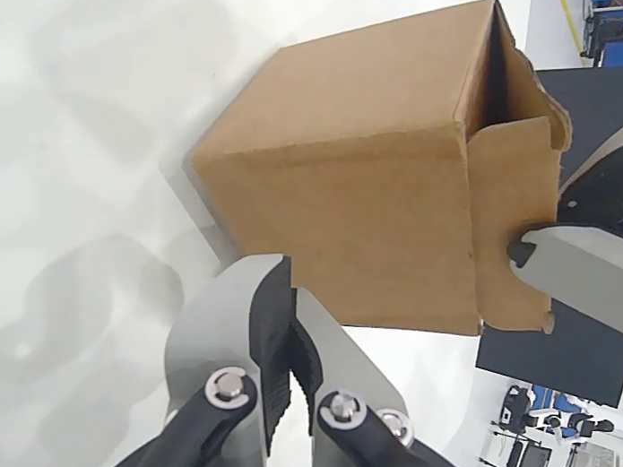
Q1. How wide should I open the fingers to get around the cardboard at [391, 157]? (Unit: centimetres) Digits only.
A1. 10.1

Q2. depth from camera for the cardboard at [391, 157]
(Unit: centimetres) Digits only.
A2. 10.9

